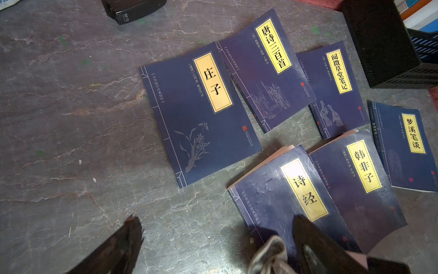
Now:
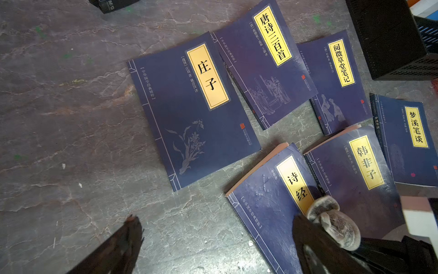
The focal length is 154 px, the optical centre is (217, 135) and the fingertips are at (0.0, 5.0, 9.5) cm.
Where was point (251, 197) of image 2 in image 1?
[252, 193]
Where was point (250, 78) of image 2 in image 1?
[252, 84]
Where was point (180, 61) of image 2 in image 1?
[187, 68]
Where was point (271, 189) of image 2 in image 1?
[273, 188]
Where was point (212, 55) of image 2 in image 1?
[217, 63]
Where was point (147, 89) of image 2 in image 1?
[157, 93]
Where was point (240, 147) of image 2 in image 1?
[242, 148]
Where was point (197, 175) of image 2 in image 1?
[201, 174]
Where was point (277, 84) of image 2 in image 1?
[277, 91]
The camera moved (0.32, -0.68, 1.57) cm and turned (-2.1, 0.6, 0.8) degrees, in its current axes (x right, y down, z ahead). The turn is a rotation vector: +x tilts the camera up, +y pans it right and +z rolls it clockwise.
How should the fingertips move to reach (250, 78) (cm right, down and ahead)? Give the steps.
In image 1: (252, 84)
Lens distortion: small
Without the rotation = (252, 84) rotated by (2.1, -0.6, -0.8) degrees = (250, 77)
Shift in y = 77 - 78 = -1 px, too small to triangulate
Depth ≈ 27.4 cm
Right of the camera ≈ 6.0 cm
Down from the camera ≈ -9.5 cm
From the fingertips = (right, down, depth) - fingertips = (6.0, -9.5, 27.4) - (0.0, 5.0, 9.5) = (6.0, -14.5, 17.9) cm
Is that point where the fingertips would close? no
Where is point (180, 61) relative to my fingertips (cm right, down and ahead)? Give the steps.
In image 1: (187, 68)
Lens distortion: small
Without the rotation = (187, 68) rotated by (2.1, -0.6, -0.8) degrees = (184, 61)
Shift in x = 184 - 180 = 4 px, too small to triangulate
Depth ≈ 23.4 cm
Right of the camera ≈ -5.6 cm
Down from the camera ≈ -10.6 cm
From the fingertips = (right, down, depth) - fingertips = (-5.6, -10.6, 23.4) - (0.0, 5.0, 9.5) = (-5.6, -15.6, 13.9) cm
Is that point where the fingertips would close? no
